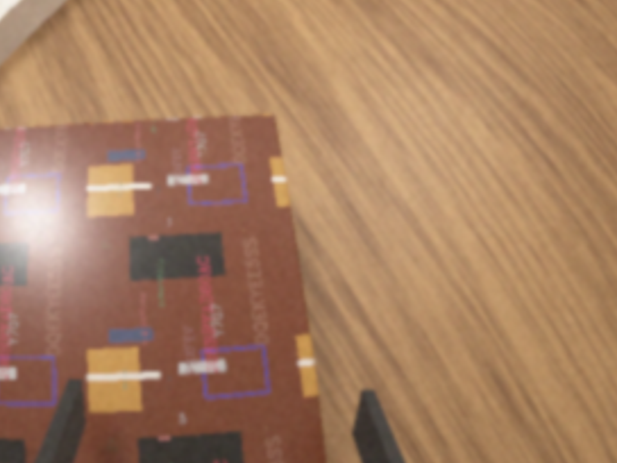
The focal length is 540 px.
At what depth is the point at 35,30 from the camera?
244 mm

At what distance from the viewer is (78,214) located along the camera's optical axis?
0.155 metres

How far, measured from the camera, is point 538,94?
0.976ft

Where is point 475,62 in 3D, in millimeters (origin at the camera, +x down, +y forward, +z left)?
(-96, 296, -100)

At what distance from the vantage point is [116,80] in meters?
0.241

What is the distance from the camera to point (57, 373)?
135 millimetres

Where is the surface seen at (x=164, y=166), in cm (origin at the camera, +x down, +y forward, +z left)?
(-2.1, 16.8, 4.6)

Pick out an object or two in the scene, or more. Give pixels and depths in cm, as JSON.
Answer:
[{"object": "box", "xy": [159, 357], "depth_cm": 14.3}]

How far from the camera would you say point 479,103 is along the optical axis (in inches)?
11.12

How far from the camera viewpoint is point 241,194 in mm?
169

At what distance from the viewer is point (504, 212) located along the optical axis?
10.07 inches

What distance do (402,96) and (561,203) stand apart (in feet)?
0.334
